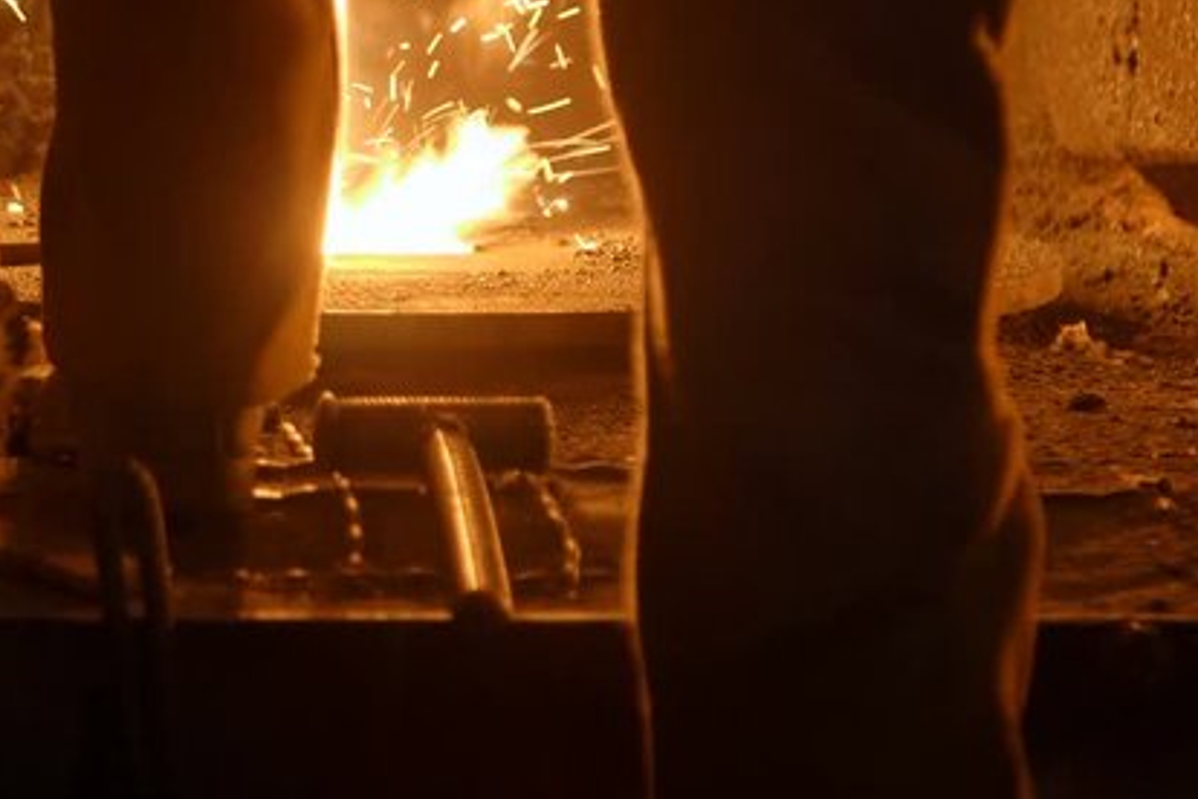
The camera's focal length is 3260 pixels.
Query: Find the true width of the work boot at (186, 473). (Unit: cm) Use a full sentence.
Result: Edge to edge, the work boot at (186, 473) spans 11 cm.
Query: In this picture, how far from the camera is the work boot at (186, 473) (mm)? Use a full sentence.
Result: Looking through the camera, the work boot at (186, 473) is about 2652 mm away.
